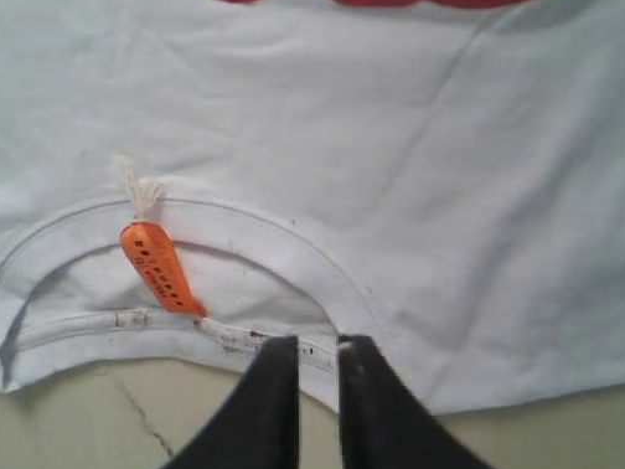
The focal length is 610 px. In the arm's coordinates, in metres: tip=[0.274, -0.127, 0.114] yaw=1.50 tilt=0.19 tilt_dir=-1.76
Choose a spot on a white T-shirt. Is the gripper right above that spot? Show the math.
White T-shirt: at (412, 173)
Going straight down, the gripper lands at: (376, 197)
Error right in the picture ≈ 0.013 m
Error up in the picture ≈ 0.010 m
Picture right, in the arm's axes = (cos(yaw), sin(yaw)) = (cos(1.50), sin(1.50)) = (0.071, 0.997)
Picture up, in the arm's axes = (-sin(yaw), cos(yaw)) = (-0.997, 0.071)
Move = error right × picture right + error up × picture up = 0.013 × (0.071, 0.997) + 0.010 × (-0.997, 0.071) = (-0.009, 0.014) m
New position = tip + move = (0.274, -0.127) + (-0.009, 0.014) = (0.265, -0.113) m
Distance to move = √((-0.009)² + 0.014²) = 0.017 m
Lined up (within 0.02 m)? 0.017 < 0.02, so yes
